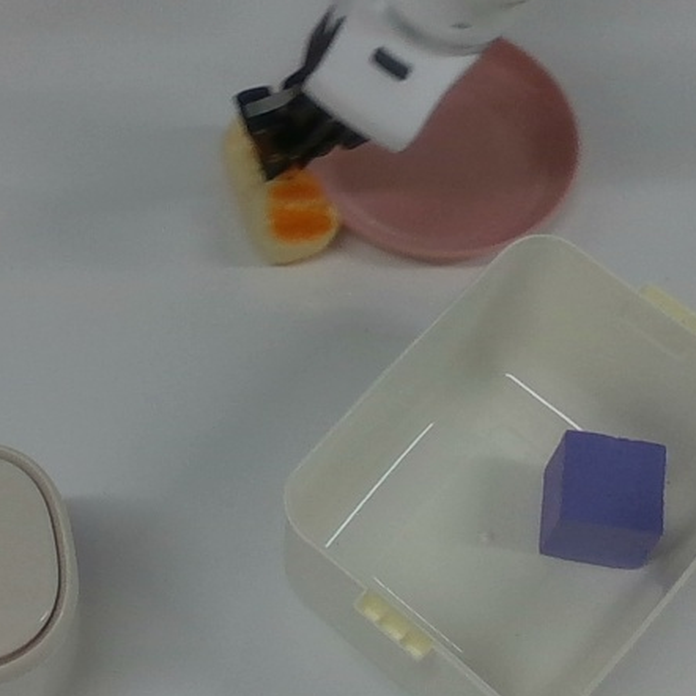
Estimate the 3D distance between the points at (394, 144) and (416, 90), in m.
0.03
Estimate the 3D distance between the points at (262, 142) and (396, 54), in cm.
14.1
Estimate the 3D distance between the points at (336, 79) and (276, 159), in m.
0.19
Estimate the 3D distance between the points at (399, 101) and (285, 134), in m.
0.17
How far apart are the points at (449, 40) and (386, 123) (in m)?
0.05
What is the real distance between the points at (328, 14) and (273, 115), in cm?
7.7
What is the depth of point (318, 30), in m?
0.81
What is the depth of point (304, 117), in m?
0.85
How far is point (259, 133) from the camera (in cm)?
85.6
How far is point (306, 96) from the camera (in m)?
0.83
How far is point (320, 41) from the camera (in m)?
0.81
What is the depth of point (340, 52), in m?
0.73
